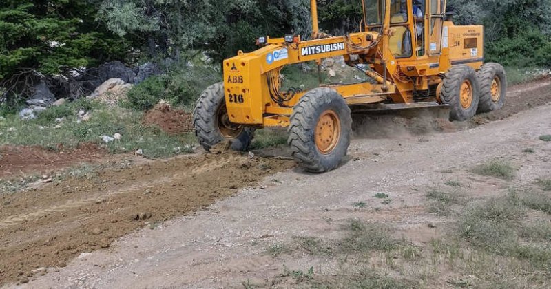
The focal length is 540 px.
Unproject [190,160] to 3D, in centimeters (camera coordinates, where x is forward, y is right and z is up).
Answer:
(863, -136, -26)

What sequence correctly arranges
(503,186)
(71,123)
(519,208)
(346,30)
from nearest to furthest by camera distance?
1. (519,208)
2. (503,186)
3. (71,123)
4. (346,30)

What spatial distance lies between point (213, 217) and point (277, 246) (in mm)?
1232

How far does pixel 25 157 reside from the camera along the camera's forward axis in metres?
8.62

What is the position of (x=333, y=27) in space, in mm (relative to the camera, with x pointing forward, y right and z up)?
(21469, 2294, 4656)

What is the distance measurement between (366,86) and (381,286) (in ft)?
21.1

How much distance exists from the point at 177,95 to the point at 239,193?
6198 mm

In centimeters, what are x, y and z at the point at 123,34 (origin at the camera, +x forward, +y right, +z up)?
(1200, -339, 246)

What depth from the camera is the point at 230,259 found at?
193 inches

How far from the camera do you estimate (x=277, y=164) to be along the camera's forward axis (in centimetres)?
829

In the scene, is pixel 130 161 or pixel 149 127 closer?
pixel 130 161

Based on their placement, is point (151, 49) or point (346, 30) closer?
point (151, 49)

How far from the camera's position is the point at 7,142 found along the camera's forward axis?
363 inches

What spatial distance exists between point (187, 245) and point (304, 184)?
251 cm

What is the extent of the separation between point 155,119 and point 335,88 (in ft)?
12.9

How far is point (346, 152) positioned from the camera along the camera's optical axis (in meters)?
8.34

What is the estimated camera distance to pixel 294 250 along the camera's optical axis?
16.4ft

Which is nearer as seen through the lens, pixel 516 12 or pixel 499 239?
pixel 499 239

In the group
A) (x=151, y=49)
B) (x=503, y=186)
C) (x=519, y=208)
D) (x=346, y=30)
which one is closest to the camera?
(x=519, y=208)

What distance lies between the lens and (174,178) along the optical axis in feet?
25.4

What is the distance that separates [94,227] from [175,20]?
28.4 ft

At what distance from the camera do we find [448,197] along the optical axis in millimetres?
6418

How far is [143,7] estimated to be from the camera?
12.9 m
